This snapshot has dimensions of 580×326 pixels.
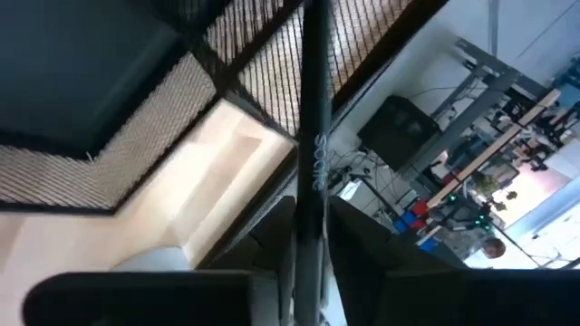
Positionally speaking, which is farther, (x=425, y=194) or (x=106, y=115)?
(x=425, y=194)

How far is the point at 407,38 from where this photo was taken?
11.16 inches

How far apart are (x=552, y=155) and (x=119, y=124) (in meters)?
3.164

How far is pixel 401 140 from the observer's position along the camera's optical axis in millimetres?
2664

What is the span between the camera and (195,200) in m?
0.340

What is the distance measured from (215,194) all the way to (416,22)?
0.924 feet

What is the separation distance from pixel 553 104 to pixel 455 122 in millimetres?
762

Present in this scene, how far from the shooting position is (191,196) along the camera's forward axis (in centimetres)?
33.0

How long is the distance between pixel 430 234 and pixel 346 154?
131.9 cm

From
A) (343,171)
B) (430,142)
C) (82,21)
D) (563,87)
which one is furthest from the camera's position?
(563,87)

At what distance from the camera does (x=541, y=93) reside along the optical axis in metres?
2.408

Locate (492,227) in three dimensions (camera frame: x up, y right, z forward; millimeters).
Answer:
(-677, 2099, 3007)

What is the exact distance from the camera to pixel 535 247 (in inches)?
137.07

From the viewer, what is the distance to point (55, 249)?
281 mm

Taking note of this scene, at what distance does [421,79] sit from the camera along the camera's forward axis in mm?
2736

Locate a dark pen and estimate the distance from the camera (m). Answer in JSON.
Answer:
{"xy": [314, 136], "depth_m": 0.088}

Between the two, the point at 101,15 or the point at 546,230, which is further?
the point at 546,230

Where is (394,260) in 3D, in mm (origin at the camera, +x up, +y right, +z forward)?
(-20, 22, 61)
